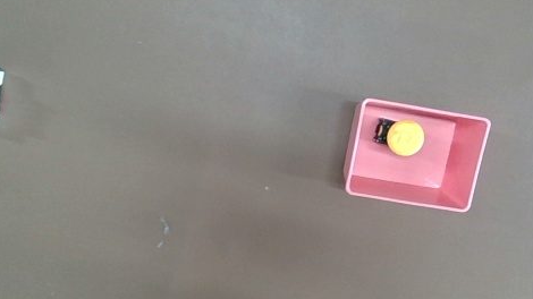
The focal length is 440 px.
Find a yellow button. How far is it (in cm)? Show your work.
Position in the image: (403, 137)
Edges: (392, 124), (418, 150)
Apparent size = sqrt((418 - 392)**2 + (150 - 124)**2) = 37 px
True size ~ 3.9 cm
Distance from the camera = focal length * true size / apparent size = 440 * 3.9 / 37 = 46.4 cm
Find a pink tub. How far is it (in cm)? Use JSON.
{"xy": [439, 189], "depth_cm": 56.1}
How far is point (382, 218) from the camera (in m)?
0.57
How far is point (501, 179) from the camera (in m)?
0.56
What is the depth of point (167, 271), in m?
0.58
